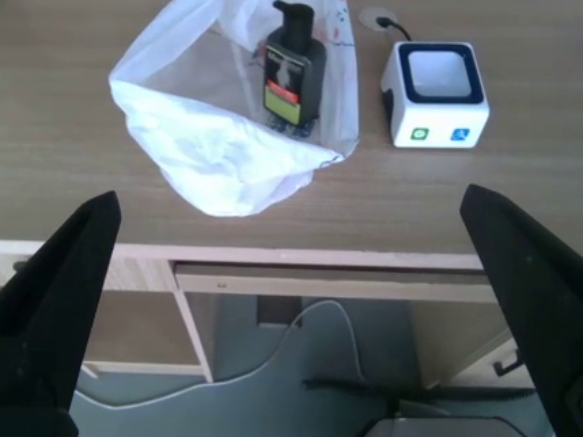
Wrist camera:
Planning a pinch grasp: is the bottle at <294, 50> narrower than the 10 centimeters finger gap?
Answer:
yes
